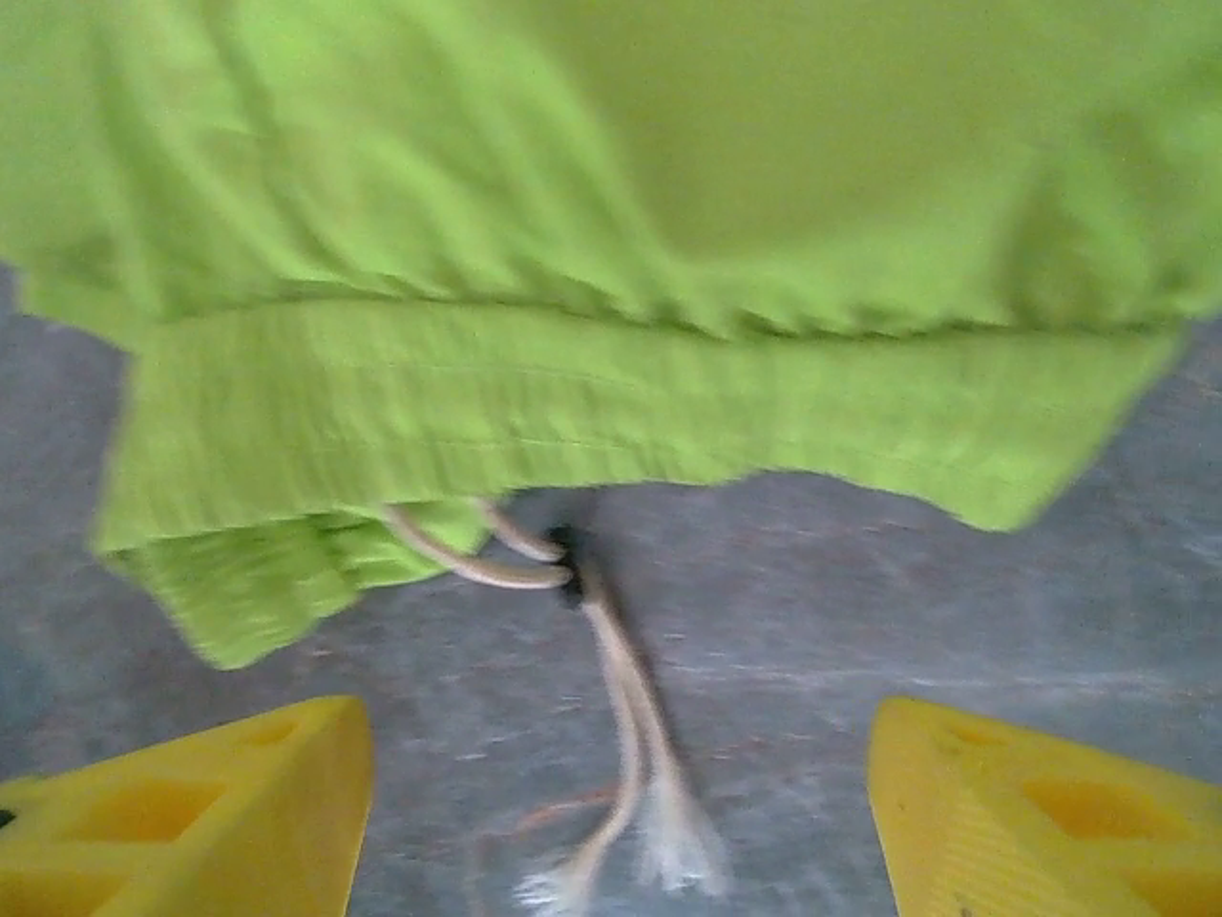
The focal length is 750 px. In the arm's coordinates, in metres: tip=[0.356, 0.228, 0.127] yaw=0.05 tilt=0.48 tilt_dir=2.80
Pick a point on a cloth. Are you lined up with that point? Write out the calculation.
Cloth: pixel (426, 256)
Spot straight below the gripper: (808, 486)
Error right in the image ≈ -0.059 m
Error up in the image ≈ 0.056 m
Image right, in the arm's axes = (cos(yaw), sin(yaw)) = (cos(0.05), sin(0.05)) = (0.999, 0.050)
Image up, in the arm's axes = (-sin(yaw), cos(yaw)) = (-0.050, 0.999)
Move = error right * image right + error up * image up = -0.059 * (0.999, 0.050) + 0.056 * (-0.050, 0.999) = (-0.062, 0.053) m
Target = tip + move = (0.356, 0.228) + (-0.062, 0.053) = (0.294, 0.281) m
Distance to move = sqrt((-0.062)^2 + 0.053^2) = 0.082 m
Lined up (within 0.02 m)? 0.082 >= 0.02, so no
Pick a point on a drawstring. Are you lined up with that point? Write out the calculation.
Drawstring: pixel (680, 845)
Spot straight below the gripper: (808, 486)
Error right in the image ≈ -0.030 m
Error up in the image ≈ -0.124 m
Image right, in the arm's axes = (cos(yaw), sin(yaw)) = (cos(0.05), sin(0.05)) = (0.999, 0.050)
Image up, in the arm's axes = (-sin(yaw), cos(yaw)) = (-0.050, 0.999)
Move = error right * image right + error up * image up = -0.030 * (0.999, 0.050) + (-0.124) * (-0.050, 0.999) = (-0.024, -0.125) m
Target = tip + move = (0.356, 0.228) + (-0.024, -0.125) = (0.332, 0.103) m
Distance to move = sqrt((-0.024)^2 + (-0.125)^2) = 0.127 m
Lined up (within 0.02 m)? 0.127 >= 0.02, so no
